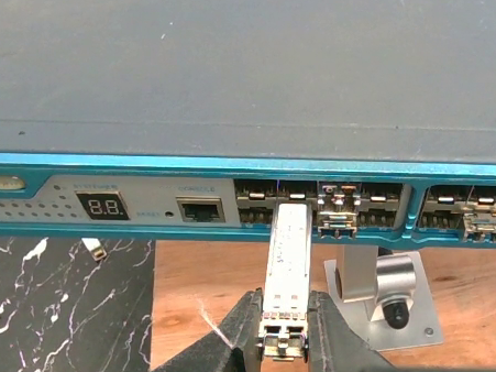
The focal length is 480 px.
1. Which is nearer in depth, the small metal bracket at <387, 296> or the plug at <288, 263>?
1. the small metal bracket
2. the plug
2.
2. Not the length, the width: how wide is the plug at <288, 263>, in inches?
0.5 inches
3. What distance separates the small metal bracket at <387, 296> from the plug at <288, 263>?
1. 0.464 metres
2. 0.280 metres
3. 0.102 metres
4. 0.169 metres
2.
